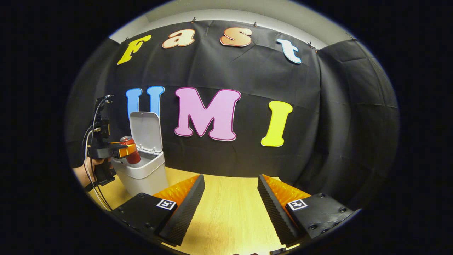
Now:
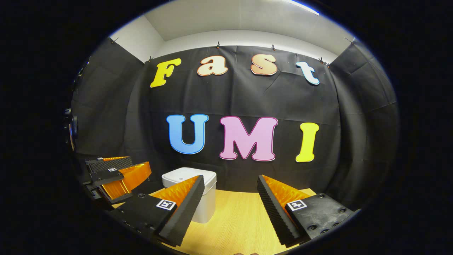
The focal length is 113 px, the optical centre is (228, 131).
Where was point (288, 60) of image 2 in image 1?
[269, 36]
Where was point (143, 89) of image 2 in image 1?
[112, 67]
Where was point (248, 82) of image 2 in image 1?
[213, 52]
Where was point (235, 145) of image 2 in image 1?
[190, 119]
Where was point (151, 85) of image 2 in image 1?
[118, 63]
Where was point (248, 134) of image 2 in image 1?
[205, 107]
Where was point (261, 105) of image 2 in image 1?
[223, 76]
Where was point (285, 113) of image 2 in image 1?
[251, 87]
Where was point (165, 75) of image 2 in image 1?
[132, 51]
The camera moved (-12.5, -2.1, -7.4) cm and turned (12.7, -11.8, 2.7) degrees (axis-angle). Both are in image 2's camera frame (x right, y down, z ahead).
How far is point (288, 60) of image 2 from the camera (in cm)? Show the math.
In image 1: (269, 36)
Lens distortion: too large to triangulate
Depth by eye ≈ 66.8 cm
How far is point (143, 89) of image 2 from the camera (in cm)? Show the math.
In image 1: (112, 67)
Lens distortion: too large to triangulate
Depth by eye ≈ 68.1 cm
